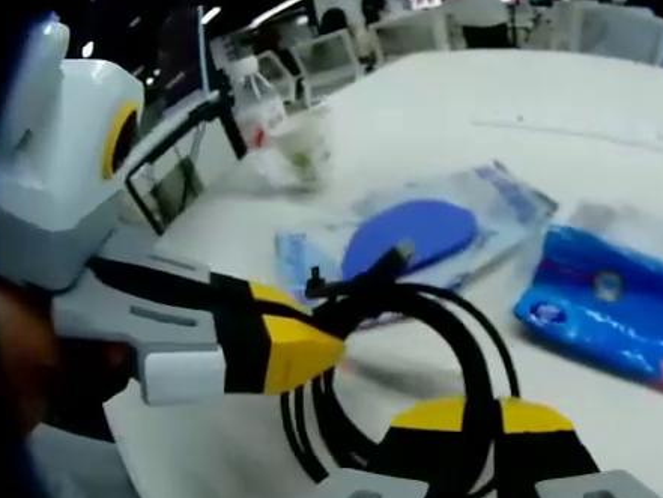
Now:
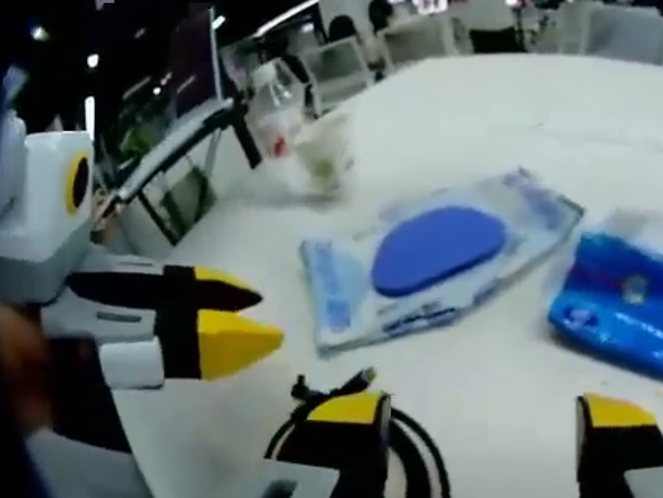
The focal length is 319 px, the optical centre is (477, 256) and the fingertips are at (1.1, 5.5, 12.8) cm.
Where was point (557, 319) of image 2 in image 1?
[523, 315]
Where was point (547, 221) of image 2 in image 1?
[518, 214]
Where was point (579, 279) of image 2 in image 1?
[549, 274]
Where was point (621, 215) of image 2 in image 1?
[589, 209]
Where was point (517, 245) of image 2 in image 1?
[487, 239]
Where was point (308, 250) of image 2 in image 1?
[282, 242]
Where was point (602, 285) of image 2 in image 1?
[573, 281]
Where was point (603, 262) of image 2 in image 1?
[573, 257]
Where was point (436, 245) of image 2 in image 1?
[406, 238]
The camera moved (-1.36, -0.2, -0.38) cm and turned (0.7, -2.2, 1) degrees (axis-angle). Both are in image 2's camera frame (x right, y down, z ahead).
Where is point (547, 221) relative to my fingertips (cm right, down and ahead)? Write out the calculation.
In image 1: (518, 214)
Lens distortion: small
Corrected for the turn = (518, 214) rotated by (-0.7, 2.2, -1) degrees = (530, 217)
Disparity in x = 530 - 547 = -17 px
Pixels from centre = 530 - 477 = 53 px
Depth = (focal length * move right - pixels from centre * move ahead) / disparity = (319 * (-1.36) - 53 * (-0.38)) / (-17) = (-433.84 - (-20.14)) / (-17) = -413.7 / (-17) = 24.3 cm
Right of the camera = (x - centre x) * depth / focal length = (547 - 477) * 24.3 / 319 = 5.3 cm
Down from the camera = (y - centre y) * depth / focal length = (221 - 256) * 24.3 / 319 = -2.7 cm
From the fingertips = (right, down, depth) - fingertips = (5.3, -2.7, 24.3) - (1.1, 5.5, 12.8) = (4.2, -8.2, 11.5) cm
Between the fingers? no
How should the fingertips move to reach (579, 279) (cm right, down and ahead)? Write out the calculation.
In image 1: (549, 274)
Lens distortion: too large to triangulate
Depth ≈ 19.4 cm
Right of the camera ≈ 6.4 cm
Down from the camera ≈ 1.4 cm
From the fingertips = (right, down, depth) - fingertips = (6.4, 1.4, 19.4) - (1.1, 5.5, 12.8) = (5.3, -4.1, 6.6) cm
Between the fingers? no
